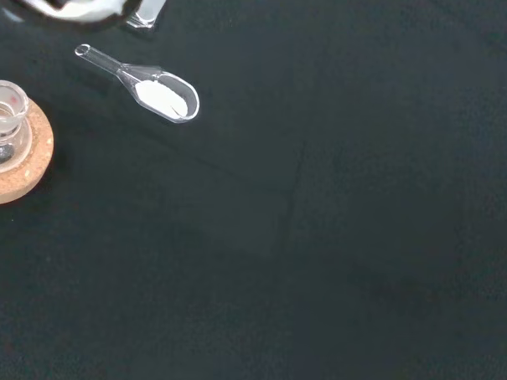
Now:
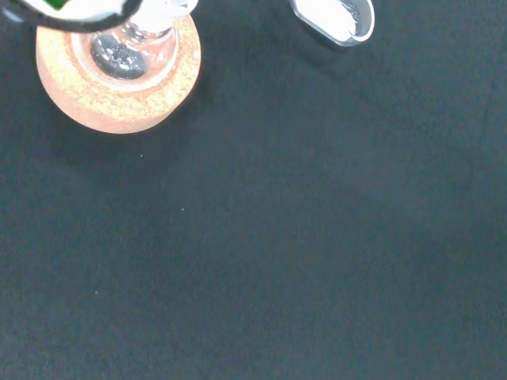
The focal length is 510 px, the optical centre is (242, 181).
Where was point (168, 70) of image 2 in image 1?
[26, 155]
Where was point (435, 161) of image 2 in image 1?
[261, 202]
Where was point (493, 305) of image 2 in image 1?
[317, 310]
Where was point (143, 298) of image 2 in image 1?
[18, 331]
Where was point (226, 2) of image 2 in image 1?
[79, 97]
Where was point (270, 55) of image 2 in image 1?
[118, 134]
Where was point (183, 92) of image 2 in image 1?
[39, 170]
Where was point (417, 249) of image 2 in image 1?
[250, 272]
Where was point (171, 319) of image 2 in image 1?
[42, 346]
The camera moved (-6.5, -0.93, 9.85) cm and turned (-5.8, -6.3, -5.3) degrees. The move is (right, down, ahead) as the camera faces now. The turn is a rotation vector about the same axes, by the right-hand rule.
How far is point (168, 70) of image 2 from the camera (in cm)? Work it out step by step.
Match in image 1: (26, 155)
Lens distortion: small
Corrected for the turn = (26, 155) rotated by (5.8, 6.3, 5.3) degrees = (93, 88)
Disparity in x = 93 - 168 = -75 px
Pixels from centre = 93 - 242 = -149 px
Depth = (focal length * move right - pixels from centre * move ahead) / disparity = (510 * (-6.5) - (-149) * 9.85) / (-75) = (-3315 - (-1467.65)) / (-75) = -1847.35 / (-75) = 24.6 cm
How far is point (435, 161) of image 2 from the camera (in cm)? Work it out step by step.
Match in image 1: (261, 202)
Lens distortion: small
Corrected for the turn = (261, 202) rotated by (5.8, 6.3, 5.3) degrees = (318, 155)
Disparity in x = 318 - 435 = -117 px
Pixels from centre = 318 - 242 = 76 px
Depth = (focal length * move right - pixels from centre * move ahead) / disparity = (510 * (-6.5) - 76 * 9.85) / (-117) = (-3315 - 748.6) / (-117) = -4063.6 / (-117) = 34.7 cm
